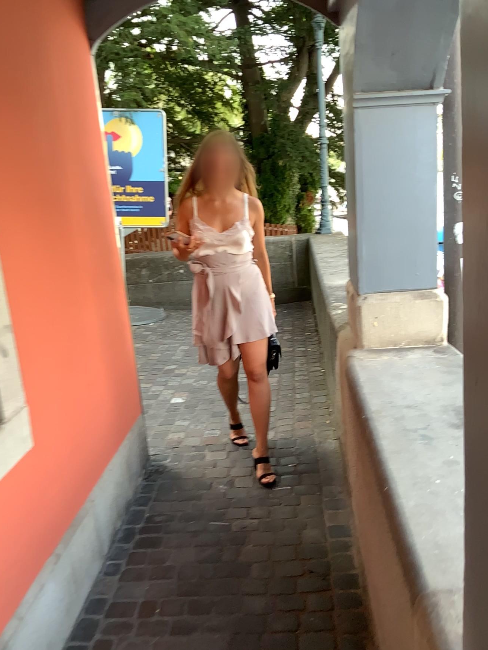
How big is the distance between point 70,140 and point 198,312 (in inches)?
38.1

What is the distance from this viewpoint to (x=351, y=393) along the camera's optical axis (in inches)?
80.8

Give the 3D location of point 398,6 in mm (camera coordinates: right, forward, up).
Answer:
(481, 1841, 988)

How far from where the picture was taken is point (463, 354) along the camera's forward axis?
69cm

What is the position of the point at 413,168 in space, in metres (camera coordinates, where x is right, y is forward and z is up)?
(0.63, 2.20, 0.58)

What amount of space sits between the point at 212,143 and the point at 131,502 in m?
1.64

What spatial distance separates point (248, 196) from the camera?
2822mm

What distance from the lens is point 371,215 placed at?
228cm

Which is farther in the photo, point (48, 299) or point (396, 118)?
point (396, 118)

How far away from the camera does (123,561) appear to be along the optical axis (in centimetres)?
232

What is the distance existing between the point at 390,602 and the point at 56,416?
1243mm

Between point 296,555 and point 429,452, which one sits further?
point 296,555

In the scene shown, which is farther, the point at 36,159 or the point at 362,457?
the point at 36,159

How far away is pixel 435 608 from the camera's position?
0.96 metres

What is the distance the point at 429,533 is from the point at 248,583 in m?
1.15

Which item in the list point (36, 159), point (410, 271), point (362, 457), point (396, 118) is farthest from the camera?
point (410, 271)

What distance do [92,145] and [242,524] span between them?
1.75 metres

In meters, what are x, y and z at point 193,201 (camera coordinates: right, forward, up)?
(-0.24, 2.74, 0.57)

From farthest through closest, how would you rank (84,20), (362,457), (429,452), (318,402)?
(318,402) → (84,20) → (362,457) → (429,452)

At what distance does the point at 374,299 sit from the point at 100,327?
115cm

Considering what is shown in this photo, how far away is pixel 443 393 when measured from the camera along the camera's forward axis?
1.88m

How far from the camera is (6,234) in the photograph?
1.74 m

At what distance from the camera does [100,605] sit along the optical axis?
6.82 feet
